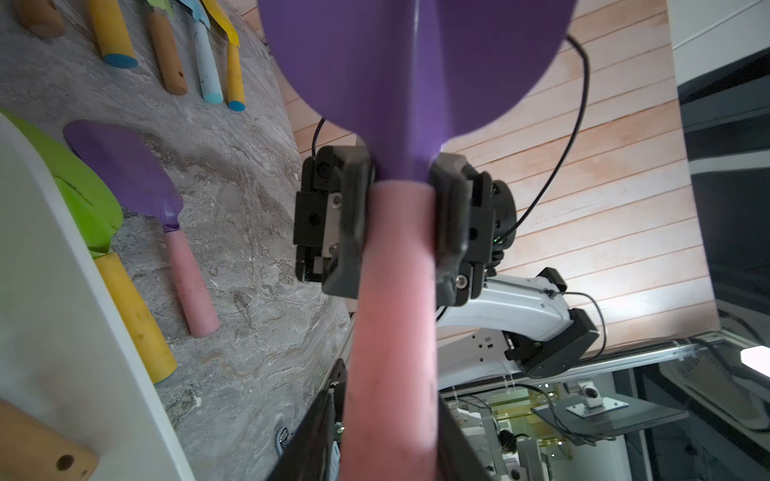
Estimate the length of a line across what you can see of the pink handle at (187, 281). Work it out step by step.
Actual size ≈ 10.0 cm
Edges: (169, 232), (208, 335)
Size in the image = √((208 - 169)² + (335 - 232)²) = 110 px
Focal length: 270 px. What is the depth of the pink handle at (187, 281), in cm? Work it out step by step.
Distance from the camera = focal length × actual size / size in the image = 270 × 10.0 / 110 = 24.5 cm
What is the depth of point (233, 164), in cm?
40.4
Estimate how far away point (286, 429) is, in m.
0.373
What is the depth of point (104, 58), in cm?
24.4
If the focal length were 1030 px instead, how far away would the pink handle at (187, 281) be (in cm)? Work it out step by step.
Distance from the camera = focal length × actual size / size in the image = 1030 × 10.0 / 110 = 93.6 cm
